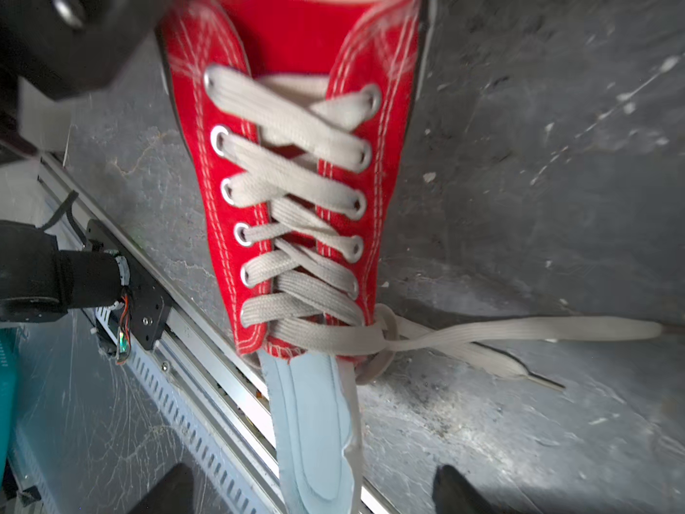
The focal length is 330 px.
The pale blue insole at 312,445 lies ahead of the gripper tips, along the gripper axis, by 3.3 cm.
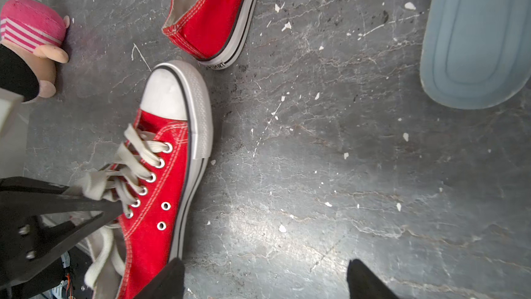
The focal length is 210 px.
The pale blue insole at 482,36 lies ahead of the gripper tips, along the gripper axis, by 11.9 cm.
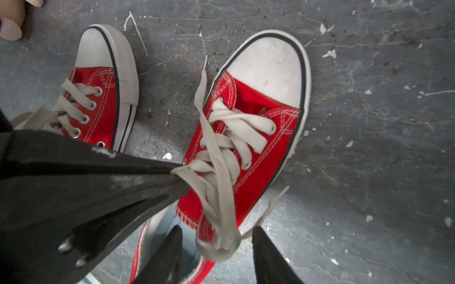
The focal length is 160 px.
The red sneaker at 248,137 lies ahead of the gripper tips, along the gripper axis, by 4.8 cm.
